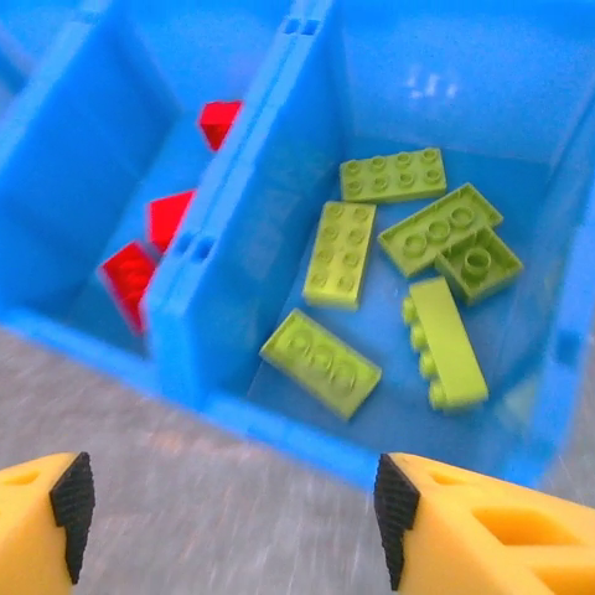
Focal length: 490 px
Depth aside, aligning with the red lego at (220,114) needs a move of 1 cm left and 4 cm up.
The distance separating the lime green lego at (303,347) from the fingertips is 20 cm.
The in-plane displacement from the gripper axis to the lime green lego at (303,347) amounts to 4 cm right and 8 cm down.
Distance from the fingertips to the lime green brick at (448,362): 18 cm.
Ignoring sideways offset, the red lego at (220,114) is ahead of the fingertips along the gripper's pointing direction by 31 cm.
